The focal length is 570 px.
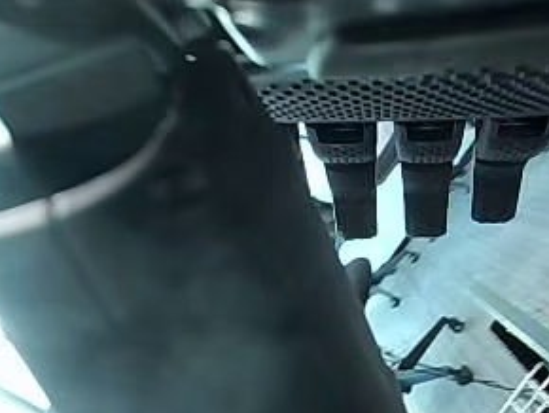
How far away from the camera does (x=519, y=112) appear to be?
0.278 ft

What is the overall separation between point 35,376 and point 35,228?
0.56 inches

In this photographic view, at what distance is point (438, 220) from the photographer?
0.152 metres

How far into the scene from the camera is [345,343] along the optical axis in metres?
0.059

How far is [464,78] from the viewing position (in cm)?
7.7

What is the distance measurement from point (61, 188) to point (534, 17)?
0.142 feet

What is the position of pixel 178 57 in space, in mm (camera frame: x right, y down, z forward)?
(-8, -12, 54)

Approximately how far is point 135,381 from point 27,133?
2.3 cm

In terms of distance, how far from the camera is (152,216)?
0.052 metres

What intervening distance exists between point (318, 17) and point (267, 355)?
31mm

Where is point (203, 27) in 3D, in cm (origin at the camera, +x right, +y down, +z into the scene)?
(-0.6, -1.5, 5.4)

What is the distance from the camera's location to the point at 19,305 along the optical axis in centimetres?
5.3

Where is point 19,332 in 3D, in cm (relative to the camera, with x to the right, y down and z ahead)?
(-2.2, 1.1, 5.4)

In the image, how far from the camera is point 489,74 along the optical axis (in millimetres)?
73

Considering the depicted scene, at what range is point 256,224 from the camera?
0.054 m

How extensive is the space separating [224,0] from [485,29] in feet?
0.075

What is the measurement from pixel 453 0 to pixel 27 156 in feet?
0.124

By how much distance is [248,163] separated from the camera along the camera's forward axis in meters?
0.055
